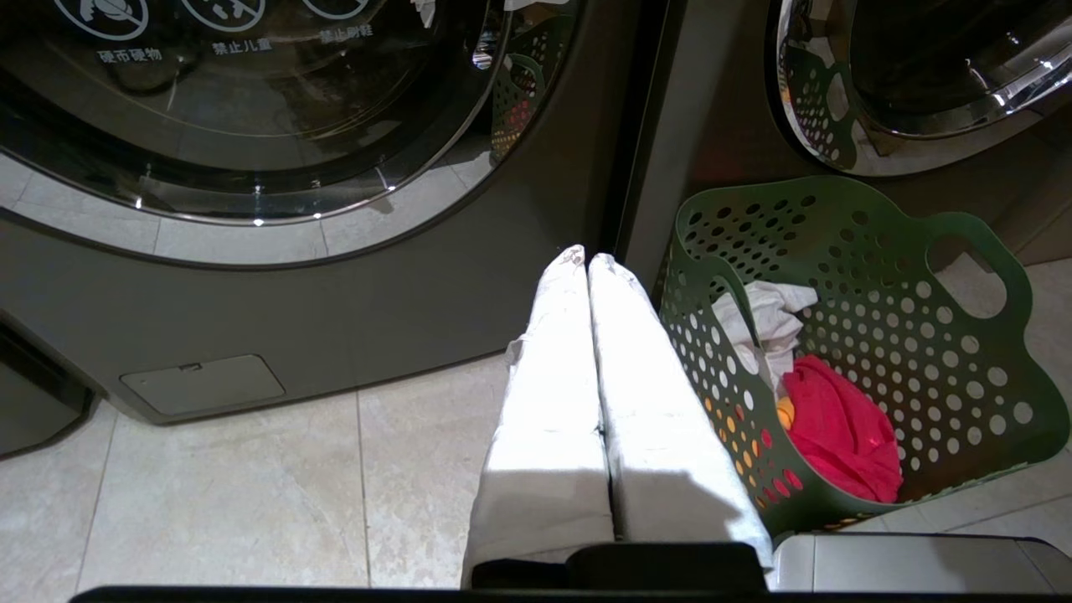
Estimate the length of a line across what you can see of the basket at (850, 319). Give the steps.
True span ≈ 39.6 cm
Endpoints: (808, 176), (905, 506)
Span in pixels = sqrt((905 - 808)^2 + (506 - 176)^2) = 344 px
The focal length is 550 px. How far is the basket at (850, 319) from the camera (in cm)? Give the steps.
Distance = focal length * true span / span in pixels = 550 * 39.6 / 344 = 63.3 cm
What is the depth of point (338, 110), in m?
0.465
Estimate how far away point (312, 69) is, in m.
0.427
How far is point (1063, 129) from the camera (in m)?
0.707
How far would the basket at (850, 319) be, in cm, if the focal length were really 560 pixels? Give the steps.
Distance = focal length * true span / span in pixels = 560 * 39.6 / 344 = 64.5 cm
